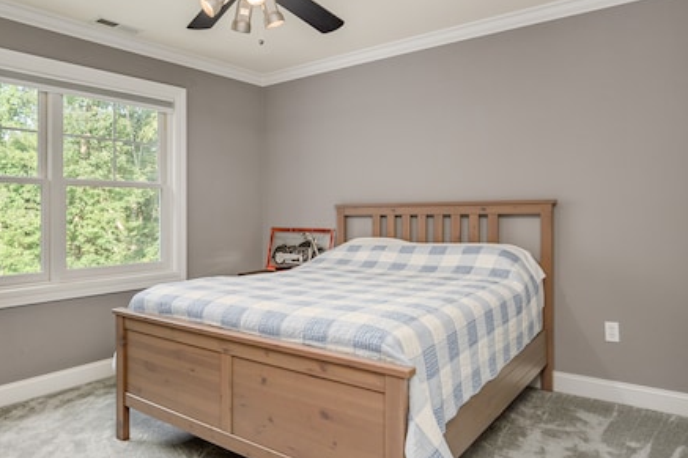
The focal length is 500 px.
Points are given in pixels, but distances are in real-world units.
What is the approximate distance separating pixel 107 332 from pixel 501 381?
101 inches

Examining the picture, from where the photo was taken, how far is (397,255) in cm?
347

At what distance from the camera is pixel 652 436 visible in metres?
2.71

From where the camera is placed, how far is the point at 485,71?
3537 mm

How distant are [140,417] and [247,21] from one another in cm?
217

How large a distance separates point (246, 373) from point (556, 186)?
7.59ft

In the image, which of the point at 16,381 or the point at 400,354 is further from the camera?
the point at 16,381

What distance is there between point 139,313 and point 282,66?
2.72 m

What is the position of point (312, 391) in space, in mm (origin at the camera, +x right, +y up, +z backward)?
(-120, -583, -1834)

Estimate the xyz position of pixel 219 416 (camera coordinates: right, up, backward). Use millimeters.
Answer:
(-533, -794, -2116)

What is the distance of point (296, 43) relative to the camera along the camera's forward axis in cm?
372

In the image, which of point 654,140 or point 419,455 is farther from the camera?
point 654,140

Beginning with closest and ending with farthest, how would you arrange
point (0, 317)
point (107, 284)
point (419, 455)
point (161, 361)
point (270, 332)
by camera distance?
point (419, 455) → point (270, 332) → point (161, 361) → point (0, 317) → point (107, 284)

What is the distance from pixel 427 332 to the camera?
1.84 metres

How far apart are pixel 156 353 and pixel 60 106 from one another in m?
1.86

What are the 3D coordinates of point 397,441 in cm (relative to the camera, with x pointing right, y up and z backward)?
(16, -66, -163)

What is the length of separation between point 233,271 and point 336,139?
1.47 meters

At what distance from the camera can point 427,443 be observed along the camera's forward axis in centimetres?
163

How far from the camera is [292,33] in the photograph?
351 cm

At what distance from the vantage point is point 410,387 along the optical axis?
165 centimetres

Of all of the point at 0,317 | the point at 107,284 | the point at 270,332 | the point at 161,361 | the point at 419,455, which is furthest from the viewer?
the point at 107,284

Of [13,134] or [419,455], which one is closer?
[419,455]

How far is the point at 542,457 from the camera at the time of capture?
2451 mm
